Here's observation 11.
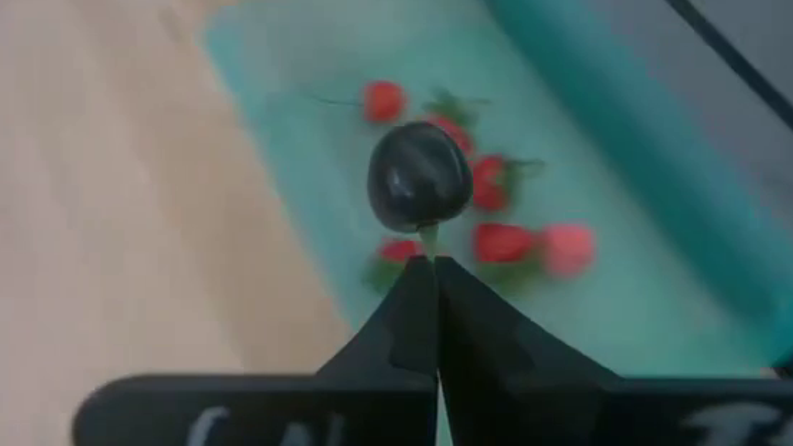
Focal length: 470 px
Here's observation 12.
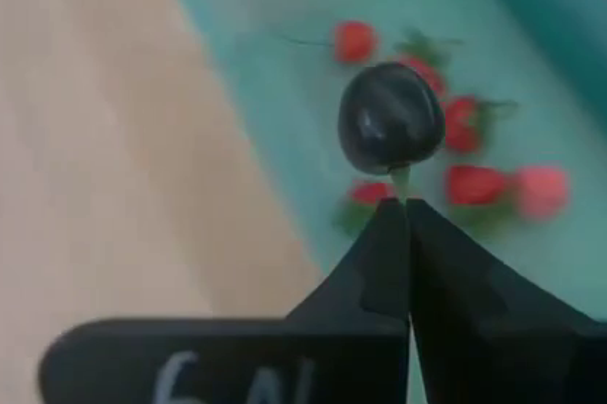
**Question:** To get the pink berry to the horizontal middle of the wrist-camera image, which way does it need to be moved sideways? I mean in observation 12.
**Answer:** left

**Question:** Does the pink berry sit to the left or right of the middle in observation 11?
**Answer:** right

